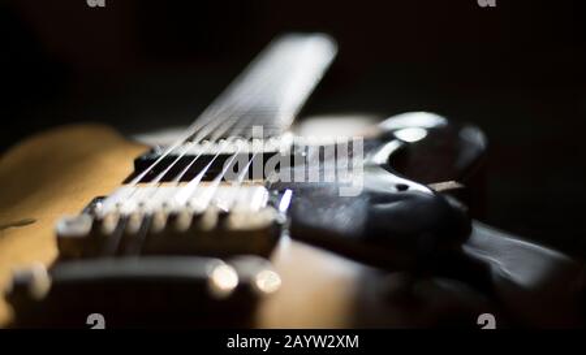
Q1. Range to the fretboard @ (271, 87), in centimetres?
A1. 51.6 centimetres

